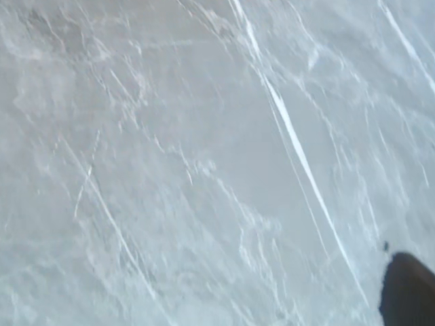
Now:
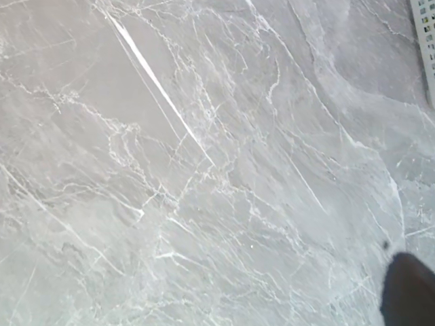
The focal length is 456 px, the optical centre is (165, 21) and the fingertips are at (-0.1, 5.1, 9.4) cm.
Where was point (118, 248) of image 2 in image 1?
out of view
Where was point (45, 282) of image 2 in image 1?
out of view
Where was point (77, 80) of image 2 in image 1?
[216, 149]
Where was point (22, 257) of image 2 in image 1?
out of view
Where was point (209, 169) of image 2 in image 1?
[359, 307]
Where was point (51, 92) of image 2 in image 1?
[186, 156]
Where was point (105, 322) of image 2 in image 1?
out of view
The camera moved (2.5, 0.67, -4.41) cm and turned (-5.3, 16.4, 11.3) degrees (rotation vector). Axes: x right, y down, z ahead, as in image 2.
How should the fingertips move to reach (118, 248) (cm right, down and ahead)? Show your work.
Same point in image 1: out of view, so can't triangulate
Depth ≈ 29.4 cm
Right of the camera ≈ -3.0 cm
Down from the camera ≈ 13.7 cm
From the fingertips = (right, down, depth) - fingertips = (-3.0, 13.7, 29.4) - (-0.1, 5.1, 9.4) = (-2.9, 8.6, 20.0) cm
Would the fingertips close on that exact spot? no
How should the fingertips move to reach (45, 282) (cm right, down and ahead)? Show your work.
Same point in image 1: out of view, so can't triangulate
Depth ≈ 26.6 cm
Right of the camera ≈ -7.0 cm
Down from the camera ≈ 14.3 cm
From the fingertips = (right, down, depth) - fingertips = (-7.0, 14.3, 26.6) - (-0.1, 5.1, 9.4) = (-6.9, 9.2, 17.2) cm
Would the fingertips close on that exact spot? no
